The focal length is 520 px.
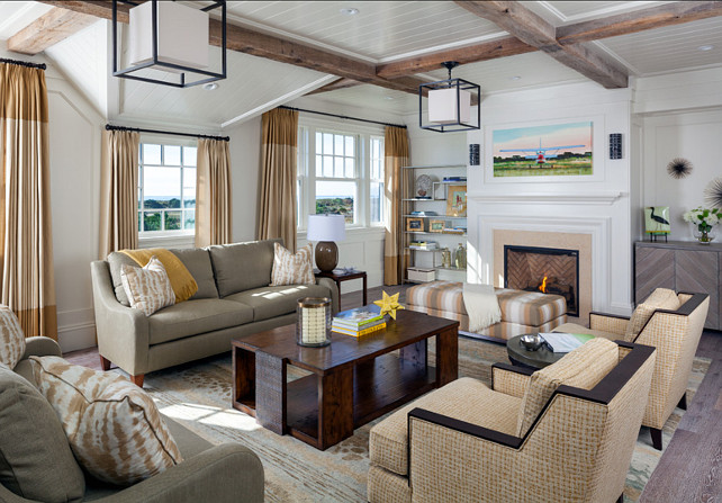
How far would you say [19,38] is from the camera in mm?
3814

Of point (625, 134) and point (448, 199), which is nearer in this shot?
point (625, 134)

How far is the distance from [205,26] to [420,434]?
6.81 ft

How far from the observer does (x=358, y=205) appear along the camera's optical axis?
7391 mm

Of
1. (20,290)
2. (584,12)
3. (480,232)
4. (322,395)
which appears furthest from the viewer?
(480,232)

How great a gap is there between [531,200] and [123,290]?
168 inches

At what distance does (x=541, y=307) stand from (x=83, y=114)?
415 centimetres

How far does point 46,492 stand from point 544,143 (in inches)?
221

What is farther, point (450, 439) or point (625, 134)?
point (625, 134)

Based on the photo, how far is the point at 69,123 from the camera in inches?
173

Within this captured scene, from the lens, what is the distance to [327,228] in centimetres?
532

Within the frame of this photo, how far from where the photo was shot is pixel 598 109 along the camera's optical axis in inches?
213

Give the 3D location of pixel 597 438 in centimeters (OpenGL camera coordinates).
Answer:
(69, -54, -152)

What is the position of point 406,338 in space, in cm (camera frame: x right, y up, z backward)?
(28, -53, -321)

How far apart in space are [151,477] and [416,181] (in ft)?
22.1

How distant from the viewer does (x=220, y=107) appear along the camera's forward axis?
5.06 meters

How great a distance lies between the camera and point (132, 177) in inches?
183

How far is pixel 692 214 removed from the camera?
17.7 feet

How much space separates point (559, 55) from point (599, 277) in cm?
256

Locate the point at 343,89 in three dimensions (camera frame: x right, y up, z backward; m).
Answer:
(-0.20, 1.82, -5.89)

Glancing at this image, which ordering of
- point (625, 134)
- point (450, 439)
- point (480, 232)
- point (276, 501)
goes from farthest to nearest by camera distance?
point (480, 232) → point (625, 134) → point (276, 501) → point (450, 439)

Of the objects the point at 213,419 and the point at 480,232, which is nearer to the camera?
the point at 213,419

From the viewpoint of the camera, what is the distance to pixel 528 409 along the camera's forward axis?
1709 millimetres
